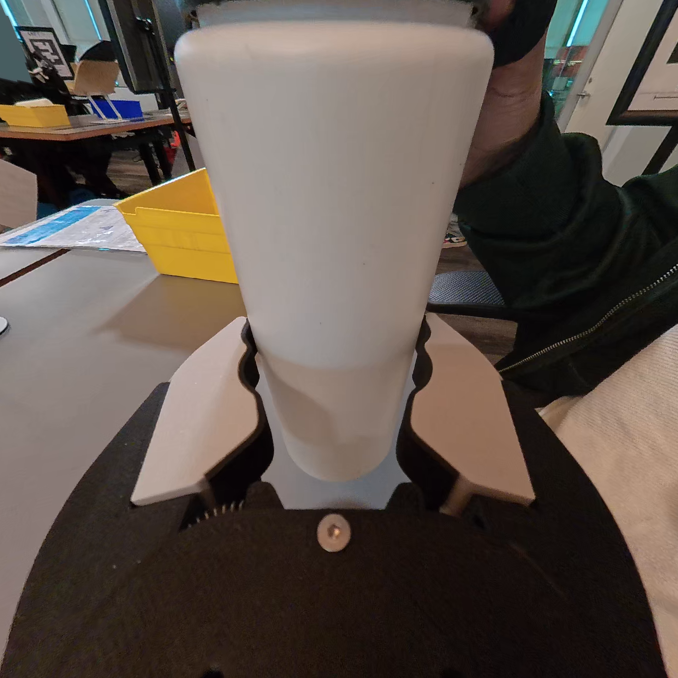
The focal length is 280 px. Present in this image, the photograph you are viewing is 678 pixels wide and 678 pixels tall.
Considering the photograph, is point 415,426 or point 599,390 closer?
point 415,426

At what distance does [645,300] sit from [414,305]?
0.879 feet

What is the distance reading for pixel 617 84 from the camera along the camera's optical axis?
234.1 centimetres

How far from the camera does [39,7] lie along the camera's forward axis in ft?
15.585

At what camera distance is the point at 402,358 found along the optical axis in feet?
0.365

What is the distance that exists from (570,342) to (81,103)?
3.597m

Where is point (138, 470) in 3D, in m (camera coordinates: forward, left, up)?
(0.064, 0.045, -0.030)

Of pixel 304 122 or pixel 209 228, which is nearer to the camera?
pixel 304 122

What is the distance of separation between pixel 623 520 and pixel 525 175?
229 millimetres

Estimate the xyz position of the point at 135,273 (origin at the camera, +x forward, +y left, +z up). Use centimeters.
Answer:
(43.1, 30.8, 9.9)

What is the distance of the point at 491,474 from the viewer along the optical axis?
0.063 metres

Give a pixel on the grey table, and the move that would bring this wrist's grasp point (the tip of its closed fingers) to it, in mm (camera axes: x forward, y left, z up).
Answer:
[73, 352], offset (162, 284, -24)

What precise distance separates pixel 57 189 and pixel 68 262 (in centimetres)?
229.7

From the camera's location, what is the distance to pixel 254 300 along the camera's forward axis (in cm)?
9.3

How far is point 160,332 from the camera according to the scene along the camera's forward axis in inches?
13.07

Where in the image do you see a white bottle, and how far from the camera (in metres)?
[330,205], 0.065 metres

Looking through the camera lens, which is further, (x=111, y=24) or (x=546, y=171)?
(x=111, y=24)

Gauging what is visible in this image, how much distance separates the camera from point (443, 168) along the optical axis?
0.220 ft

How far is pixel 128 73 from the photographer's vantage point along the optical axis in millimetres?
871
